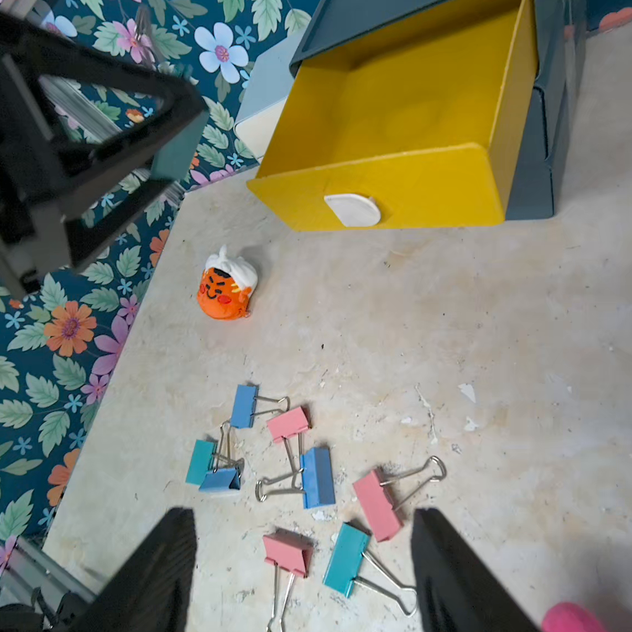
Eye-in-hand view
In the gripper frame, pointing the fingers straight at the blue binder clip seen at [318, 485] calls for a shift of 2.0 cm right and 21.7 cm down.
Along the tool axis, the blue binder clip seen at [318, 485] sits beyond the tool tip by 19.8 cm.
